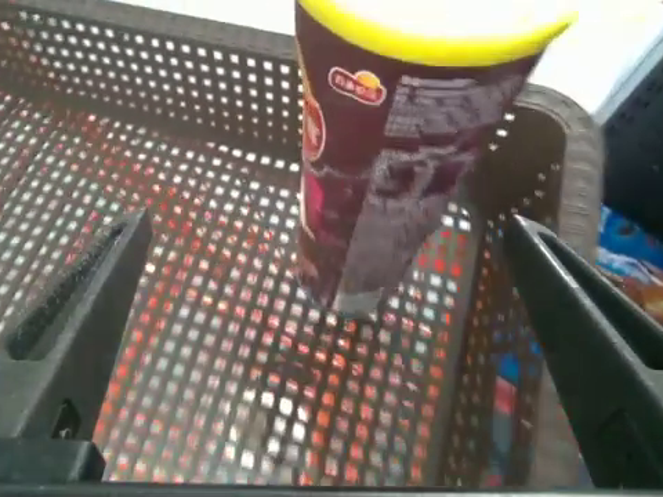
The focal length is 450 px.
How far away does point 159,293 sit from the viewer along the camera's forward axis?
28.3 centimetres

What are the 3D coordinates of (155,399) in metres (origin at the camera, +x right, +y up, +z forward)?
(-0.105, -0.090, 0.260)

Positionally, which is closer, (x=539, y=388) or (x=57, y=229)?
(x=539, y=388)

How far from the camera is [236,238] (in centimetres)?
30.1

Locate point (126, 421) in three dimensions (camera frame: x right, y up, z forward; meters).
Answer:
(-0.121, -0.102, 0.255)

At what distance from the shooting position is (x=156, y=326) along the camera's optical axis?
27.7 centimetres

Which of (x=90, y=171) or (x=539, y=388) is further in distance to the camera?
(x=90, y=171)

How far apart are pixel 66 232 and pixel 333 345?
0.640 feet

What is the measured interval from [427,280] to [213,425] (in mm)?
161

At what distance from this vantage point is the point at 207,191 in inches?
12.31

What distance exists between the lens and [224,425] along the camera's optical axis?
25.4 centimetres

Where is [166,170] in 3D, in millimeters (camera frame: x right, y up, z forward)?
(-119, 57, 317)

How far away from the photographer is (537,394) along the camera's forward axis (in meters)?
0.199

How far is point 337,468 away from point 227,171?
20.6cm

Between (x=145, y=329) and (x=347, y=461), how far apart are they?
0.145 m

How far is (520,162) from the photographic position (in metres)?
0.282

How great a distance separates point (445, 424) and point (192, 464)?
0.145m

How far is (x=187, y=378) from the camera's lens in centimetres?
26.4

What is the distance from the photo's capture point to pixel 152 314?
0.916ft

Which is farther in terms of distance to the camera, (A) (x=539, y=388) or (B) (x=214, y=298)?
(B) (x=214, y=298)

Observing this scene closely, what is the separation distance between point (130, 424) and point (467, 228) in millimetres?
250
